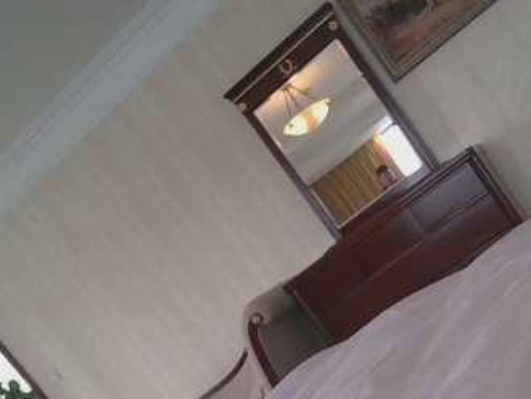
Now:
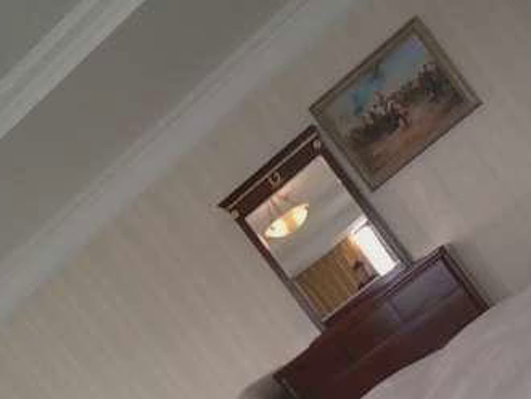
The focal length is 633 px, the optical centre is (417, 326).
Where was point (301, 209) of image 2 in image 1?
[322, 105]
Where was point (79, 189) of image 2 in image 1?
[73, 75]
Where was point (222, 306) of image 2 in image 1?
[232, 210]
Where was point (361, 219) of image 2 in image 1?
[388, 117]
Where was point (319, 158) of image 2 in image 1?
[335, 42]
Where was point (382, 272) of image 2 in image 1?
[405, 176]
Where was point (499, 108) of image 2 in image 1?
out of view
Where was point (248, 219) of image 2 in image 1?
[258, 113]
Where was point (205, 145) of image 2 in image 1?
[209, 26]
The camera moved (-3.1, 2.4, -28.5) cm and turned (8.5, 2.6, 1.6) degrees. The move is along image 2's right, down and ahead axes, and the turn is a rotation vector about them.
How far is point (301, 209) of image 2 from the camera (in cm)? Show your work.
Same point in image 1: (322, 105)
Lens distortion: small
Without the rotation = (322, 105) rotated by (-8.5, -2.6, -1.6) degrees = (292, 208)
Parallax in x = 292 - 301 = -9 px, too small to triangulate
Depth ≈ 372.9 cm
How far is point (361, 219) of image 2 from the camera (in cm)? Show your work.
Same point in image 1: (388, 117)
Lens distortion: small
Without the rotation = (388, 117) rotated by (-8.5, -2.6, -1.6) degrees = (356, 218)
Parallax in x = 356 - 361 = -5 px, too small to triangulate
Depth ≈ 370.1 cm
